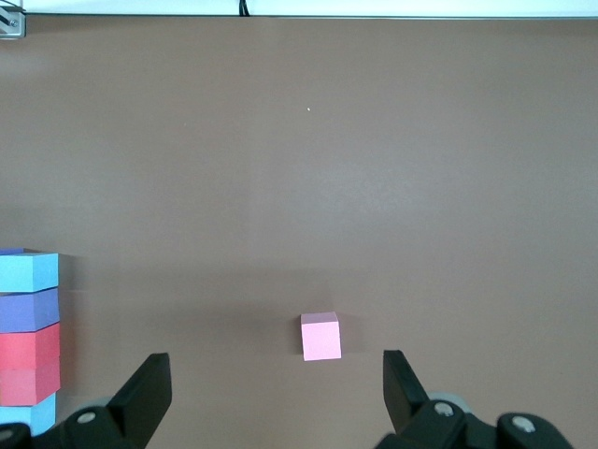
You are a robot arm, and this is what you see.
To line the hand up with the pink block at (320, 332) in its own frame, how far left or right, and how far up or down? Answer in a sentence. It's 4.6 centimeters right and 15.9 centimeters down in the gripper's frame.
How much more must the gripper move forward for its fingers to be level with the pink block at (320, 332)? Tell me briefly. Around 40.2 centimeters to go.
